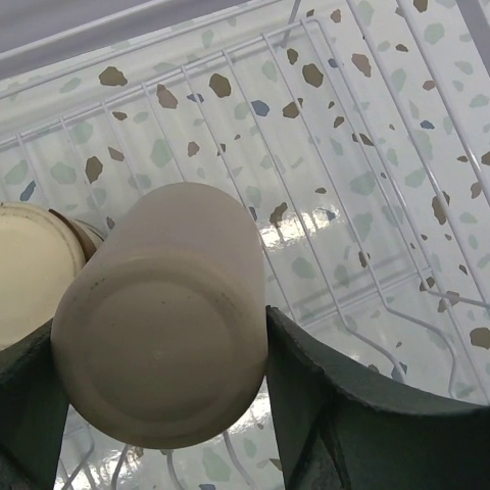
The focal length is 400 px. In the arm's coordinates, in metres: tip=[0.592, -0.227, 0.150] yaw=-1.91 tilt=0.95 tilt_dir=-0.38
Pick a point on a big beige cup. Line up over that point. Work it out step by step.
Big beige cup: pixel (160, 349)
Spot straight below the gripper: (173, 313)
Gap right in the picture ~ -0.004 m
Gap up in the picture ~ -0.008 m
Picture right, in the arm's axes = (cos(yaw), sin(yaw)) = (cos(-1.91), sin(-1.91)) = (-0.333, -0.943)
Picture up, in the arm's axes = (-sin(yaw), cos(yaw)) = (0.943, -0.333)
Move = gap right * picture right + gap up * picture up = -0.004 * (-0.333, -0.943) + (-0.008) * (0.943, -0.333) = (-0.006, 0.006) m
Goal = tip + move = (0.592, -0.227) + (-0.006, 0.006) = (0.586, -0.221) m
Distance to move = sqrt((-0.006)**2 + 0.006**2) = 0.008 m
Already lined up (within 0.02 m)? 0.008 < 0.02, so yes
